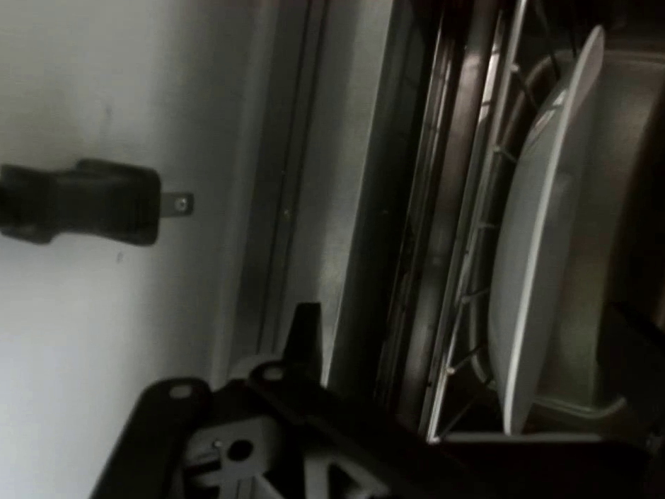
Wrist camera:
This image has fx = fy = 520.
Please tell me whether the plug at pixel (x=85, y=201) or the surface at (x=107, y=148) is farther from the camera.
The surface at (x=107, y=148).
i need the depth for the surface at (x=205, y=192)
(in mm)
172 millimetres.
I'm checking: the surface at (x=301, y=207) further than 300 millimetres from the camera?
Nope.
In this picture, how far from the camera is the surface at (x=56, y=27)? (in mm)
121 millimetres.
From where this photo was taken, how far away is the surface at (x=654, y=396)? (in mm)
126 millimetres.
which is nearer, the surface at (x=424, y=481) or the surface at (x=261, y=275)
The surface at (x=424, y=481).
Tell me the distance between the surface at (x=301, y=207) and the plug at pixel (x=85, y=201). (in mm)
90 millimetres.
